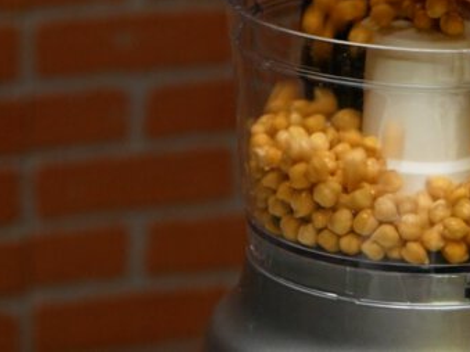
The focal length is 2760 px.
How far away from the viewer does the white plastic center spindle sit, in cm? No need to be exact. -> 147 cm.
